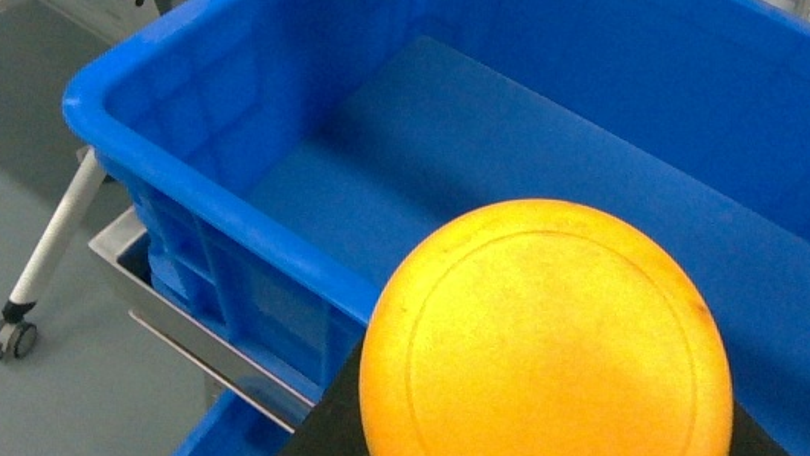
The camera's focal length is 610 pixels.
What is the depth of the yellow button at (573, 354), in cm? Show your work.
Actual span ~ 4.1 cm
Edges: (360, 354), (726, 354)
Apparent span = 726 - 360 = 366 px
Distance from the camera = focal length * actual span / apparent span = 610 * 4.1 / 366 = 6.8 cm
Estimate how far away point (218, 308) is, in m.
0.314
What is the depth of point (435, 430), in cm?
6.2
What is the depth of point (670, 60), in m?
0.412
